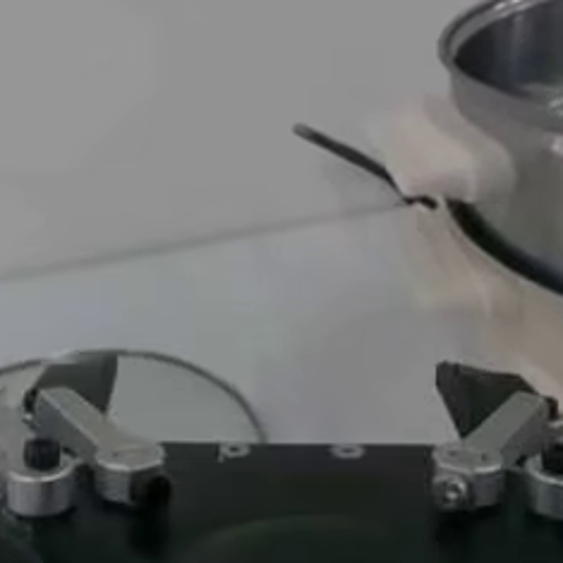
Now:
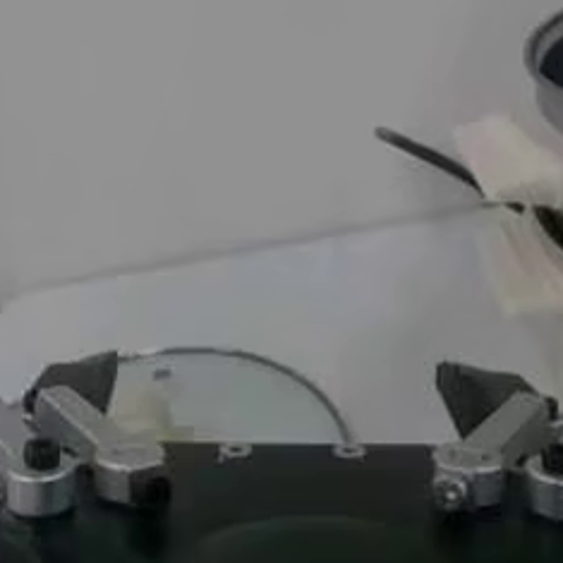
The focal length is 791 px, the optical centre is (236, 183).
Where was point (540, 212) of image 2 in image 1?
[453, 206]
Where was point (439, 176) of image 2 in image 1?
[354, 173]
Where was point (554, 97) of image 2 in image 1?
[468, 90]
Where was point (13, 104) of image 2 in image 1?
out of view
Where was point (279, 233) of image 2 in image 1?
[195, 233]
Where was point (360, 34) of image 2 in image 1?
[278, 31]
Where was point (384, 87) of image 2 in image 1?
[301, 84]
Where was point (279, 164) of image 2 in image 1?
[195, 161]
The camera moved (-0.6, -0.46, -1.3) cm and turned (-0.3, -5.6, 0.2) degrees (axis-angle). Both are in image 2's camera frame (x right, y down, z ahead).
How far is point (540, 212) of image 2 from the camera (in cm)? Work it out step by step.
Same point in image 1: (453, 206)
Lens distortion: small
Corrected for the turn = (453, 206) rotated by (0.3, 5.6, -0.2) degrees = (539, 202)
Shift in y = 202 − 212 = -10 px
Pixels from centre = 202 − 183 = 19 px
Depth = (focal length × move down − pixels from centre × move ahead) / shift = (791 × (-0.46) − 19 × (-1.3)) / (-10) = (-363.86 − (-24.7)) / (-10) = -339.16 / (-10) = 33.9 cm
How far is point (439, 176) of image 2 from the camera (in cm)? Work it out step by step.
Same point in image 1: (354, 173)
Lens distortion: small
Corrected for the turn = (354, 173) rotated by (0.3, 5.6, -0.2) degrees = (434, 168)
Shift in y = 168 − 176 = -8 px, too small to triangulate
Depth by eye ≈ 65.2 cm
